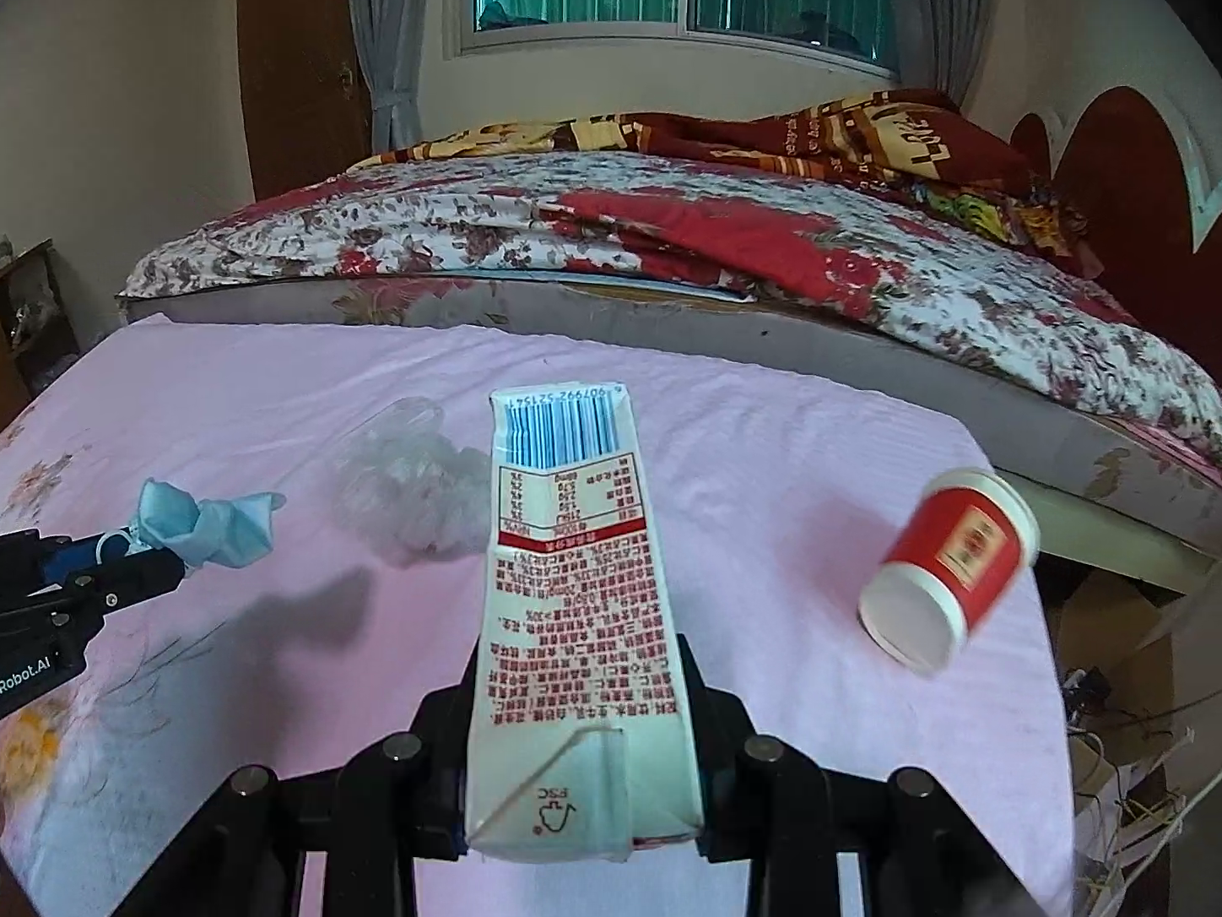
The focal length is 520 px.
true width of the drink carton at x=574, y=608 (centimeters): 3.4
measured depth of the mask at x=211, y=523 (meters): 0.149
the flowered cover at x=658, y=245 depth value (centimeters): 40.3
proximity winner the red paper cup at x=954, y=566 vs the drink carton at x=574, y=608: drink carton
